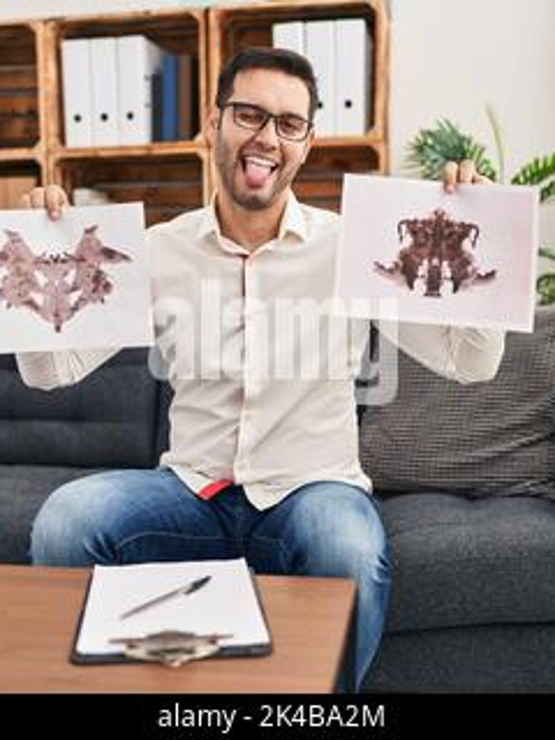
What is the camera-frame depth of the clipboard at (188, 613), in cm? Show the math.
Edges: (75, 631), (267, 622)
Real size across the view ~ 20.3 cm
Apparent size = sqrt((267 - 75)**2 + (631 - 622)**2) = 192 px
Focal length ~ 900 px
Distance from the camera = focal length * real size / apparent size = 900 * 20.3 / 192 = 95.2 cm
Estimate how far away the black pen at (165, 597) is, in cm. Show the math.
Edges: (120, 618), (211, 579)
Real size across the view ~ 11.8 cm
Apparent size = sqrt((211 - 120)**2 + (618 - 579)**2) = 99 px
Distance from the camera = focal length * real size / apparent size = 900 * 11.8 / 99 = 107.3 cm
